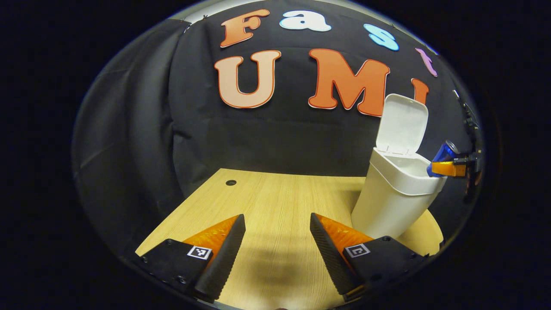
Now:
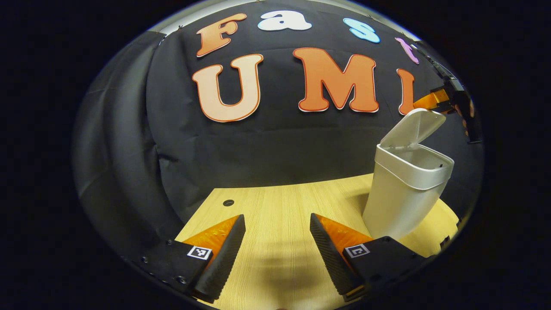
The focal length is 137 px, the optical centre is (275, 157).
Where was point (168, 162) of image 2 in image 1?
[182, 139]
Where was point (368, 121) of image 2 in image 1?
[372, 124]
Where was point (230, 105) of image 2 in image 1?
[246, 93]
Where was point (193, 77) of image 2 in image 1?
[215, 65]
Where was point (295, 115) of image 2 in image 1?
[304, 110]
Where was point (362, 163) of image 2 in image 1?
[359, 163]
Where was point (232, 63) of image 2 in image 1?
[252, 57]
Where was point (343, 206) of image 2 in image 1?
[335, 202]
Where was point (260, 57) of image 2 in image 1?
[278, 53]
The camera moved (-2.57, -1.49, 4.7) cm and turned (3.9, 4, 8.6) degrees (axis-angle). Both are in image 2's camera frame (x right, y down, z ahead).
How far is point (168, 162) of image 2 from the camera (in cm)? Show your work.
Match in image 1: (182, 139)
Lens distortion: too large to triangulate
Estimated depth: about 46.3 cm
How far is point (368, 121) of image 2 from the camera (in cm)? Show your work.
Match in image 1: (372, 124)
Lens distortion: too large to triangulate
Estimated depth: about 47.5 cm
